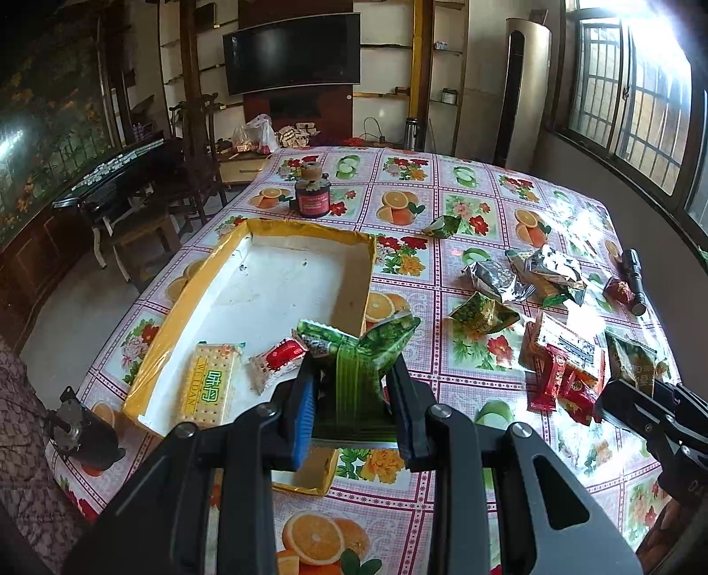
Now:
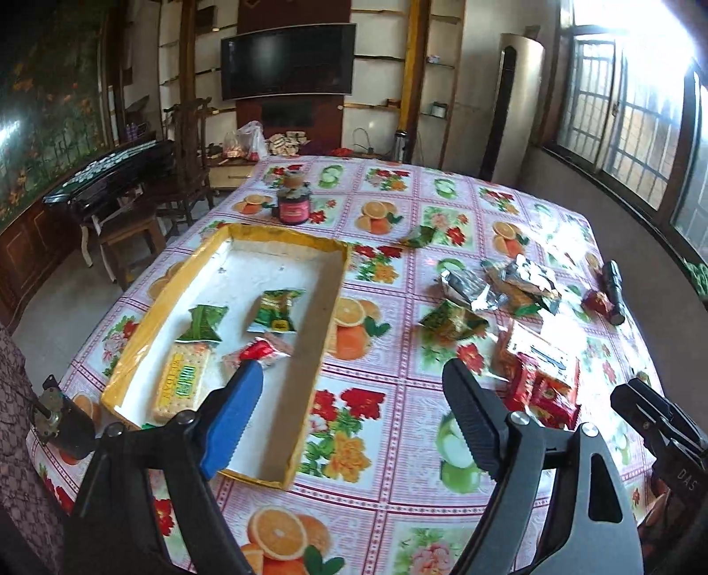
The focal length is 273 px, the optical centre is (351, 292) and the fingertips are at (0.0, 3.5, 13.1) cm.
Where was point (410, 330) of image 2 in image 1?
[441, 324]
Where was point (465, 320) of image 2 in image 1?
[496, 313]
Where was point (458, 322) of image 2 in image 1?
[489, 315]
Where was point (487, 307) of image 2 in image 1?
[515, 298]
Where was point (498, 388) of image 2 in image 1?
[529, 381]
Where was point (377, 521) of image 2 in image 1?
[414, 521]
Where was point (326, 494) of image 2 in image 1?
[363, 497]
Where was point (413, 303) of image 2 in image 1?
[442, 295]
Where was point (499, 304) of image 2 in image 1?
[526, 295]
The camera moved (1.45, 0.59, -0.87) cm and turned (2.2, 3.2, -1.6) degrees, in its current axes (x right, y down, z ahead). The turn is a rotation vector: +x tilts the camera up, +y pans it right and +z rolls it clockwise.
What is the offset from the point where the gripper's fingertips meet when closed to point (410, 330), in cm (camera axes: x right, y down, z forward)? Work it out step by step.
Same point in image 1: (441, 324)
Lens distortion: too large to triangulate
Estimated depth ≈ 29.4 cm
Right of the camera ≈ 6.6 cm
Down from the camera ≈ 4.2 cm
From the fingertips = (right, down, depth) − fingertips = (6.6, 4.2, 29.4) − (0.0, 3.5, 13.1) = (6.6, 0.7, 16.3) cm
Would closing now pinch that exact spot? no
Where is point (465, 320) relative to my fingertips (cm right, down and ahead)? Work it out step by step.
Same point in image 1: (496, 313)
Lens distortion: too large to triangulate
Estimated depth ≈ 26.9 cm
Right of the camera ≈ 12.1 cm
Down from the camera ≈ 3.0 cm
From the fingertips = (right, down, depth) − fingertips = (12.1, 3.0, 26.9) − (0.0, 3.5, 13.1) = (12.1, -0.5, 13.8) cm
Would closing now pinch that exact spot? no
